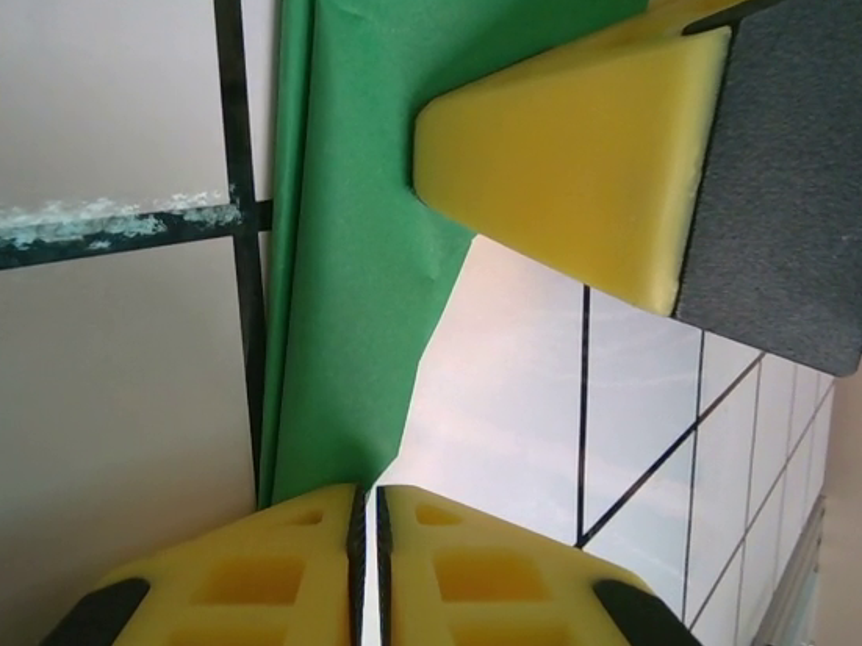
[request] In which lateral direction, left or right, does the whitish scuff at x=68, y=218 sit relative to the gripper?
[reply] Hmm, left.
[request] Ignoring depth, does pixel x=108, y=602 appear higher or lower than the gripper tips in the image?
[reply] Pixel x=108, y=602 is lower in the image.
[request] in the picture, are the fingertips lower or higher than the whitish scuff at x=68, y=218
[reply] The fingertips are lower in the picture.
